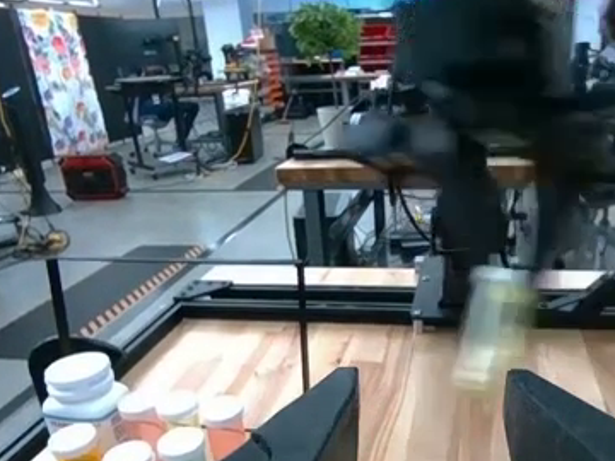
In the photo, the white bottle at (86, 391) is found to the left of the gripper.
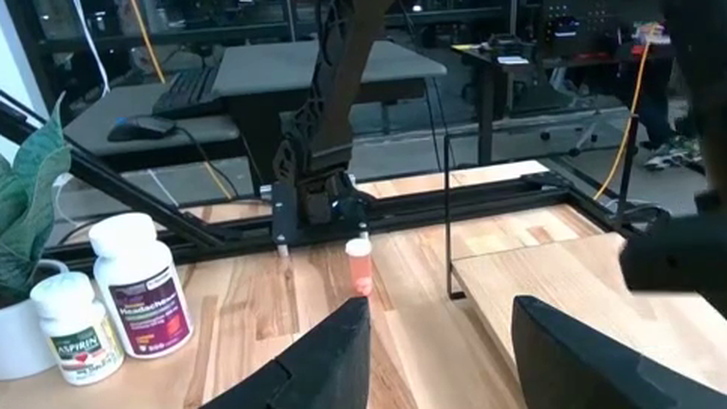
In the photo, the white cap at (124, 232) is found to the left of the gripper.
